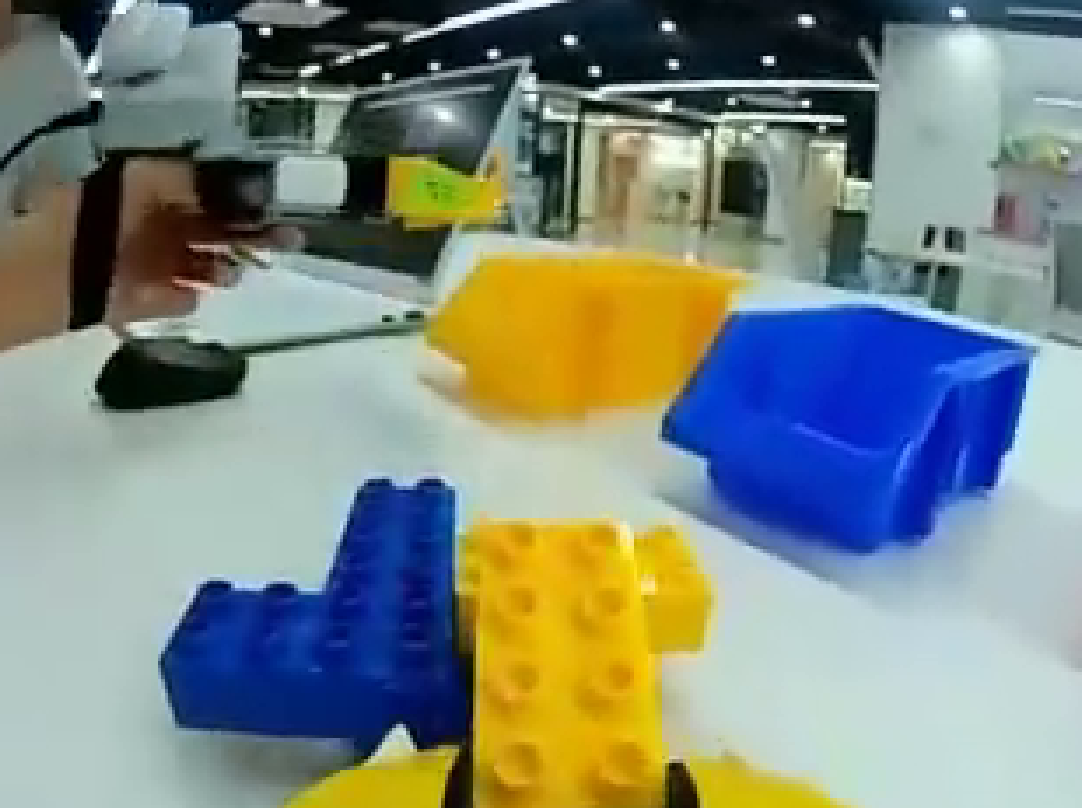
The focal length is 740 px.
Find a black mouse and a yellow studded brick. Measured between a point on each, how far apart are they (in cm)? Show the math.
Black mouse: at (169, 372), depth ≈ 39.6 cm
Yellow studded brick: at (562, 669), depth ≈ 12.3 cm
Offset across the image ≈ 24.6 cm
Depth offset = 39.6 − 12.3 = 27.3 cm
Total distance = √(offset across the image² + depth offset²) = √(24.6² + 27.3²) = 36.7 cm
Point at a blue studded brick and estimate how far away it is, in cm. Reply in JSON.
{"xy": [320, 617], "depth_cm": 15.9}
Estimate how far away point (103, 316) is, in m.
0.30
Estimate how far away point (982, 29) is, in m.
3.92
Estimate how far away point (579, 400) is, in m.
0.43
